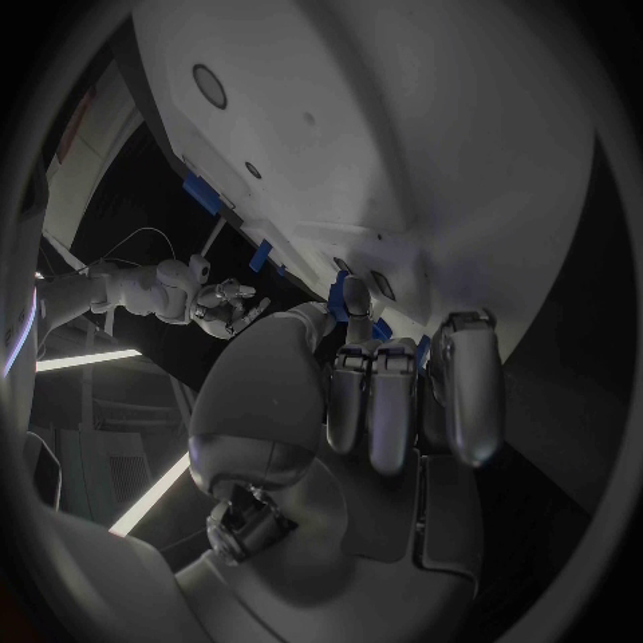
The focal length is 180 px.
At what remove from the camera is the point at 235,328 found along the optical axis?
1.289ft

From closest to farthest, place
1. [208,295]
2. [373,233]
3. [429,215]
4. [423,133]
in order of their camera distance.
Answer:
[423,133] → [429,215] → [373,233] → [208,295]

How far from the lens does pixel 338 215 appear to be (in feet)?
0.243

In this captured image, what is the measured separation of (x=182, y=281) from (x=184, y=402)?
259.1 cm

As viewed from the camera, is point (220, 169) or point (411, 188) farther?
point (220, 169)

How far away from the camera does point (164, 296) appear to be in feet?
0.996

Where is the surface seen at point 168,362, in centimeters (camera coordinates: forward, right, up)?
(101.3, -111.6, -23.1)

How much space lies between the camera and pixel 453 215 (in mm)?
46

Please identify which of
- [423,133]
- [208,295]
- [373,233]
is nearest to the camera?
[423,133]

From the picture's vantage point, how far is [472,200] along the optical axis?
3.7cm

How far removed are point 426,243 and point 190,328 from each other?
1.313m

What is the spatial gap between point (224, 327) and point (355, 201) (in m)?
0.410

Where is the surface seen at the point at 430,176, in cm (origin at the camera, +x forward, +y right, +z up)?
(4.2, 3.2, 3.5)

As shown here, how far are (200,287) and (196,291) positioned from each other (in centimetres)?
1.3

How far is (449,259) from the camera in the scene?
0.062 metres

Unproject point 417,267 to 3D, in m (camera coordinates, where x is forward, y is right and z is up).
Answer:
(0.072, 0.040, 0.019)

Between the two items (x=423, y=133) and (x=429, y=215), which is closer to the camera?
(x=423, y=133)

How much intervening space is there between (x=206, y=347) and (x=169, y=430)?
69.52 inches

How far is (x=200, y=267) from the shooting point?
358 millimetres

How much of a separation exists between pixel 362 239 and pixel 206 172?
0.438 feet

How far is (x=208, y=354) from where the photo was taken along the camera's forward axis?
106.7 cm

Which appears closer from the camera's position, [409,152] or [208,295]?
[409,152]

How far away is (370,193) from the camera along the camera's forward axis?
0.050m
